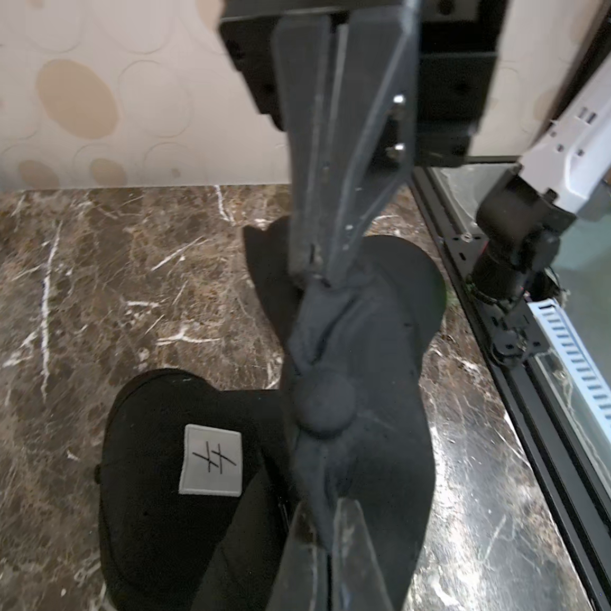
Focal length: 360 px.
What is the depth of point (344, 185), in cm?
11.5
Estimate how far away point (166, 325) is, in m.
0.422
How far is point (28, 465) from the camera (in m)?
0.324
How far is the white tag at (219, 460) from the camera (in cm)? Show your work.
Real span ~ 4.6 cm
Edges: (183, 459), (241, 461)
Span in the image = sqrt((241 - 183)**2 + (461 - 459)**2) = 58 px
Depth = focal length * real span / span in the image = 360 * 4.6 / 58 = 28.6 cm
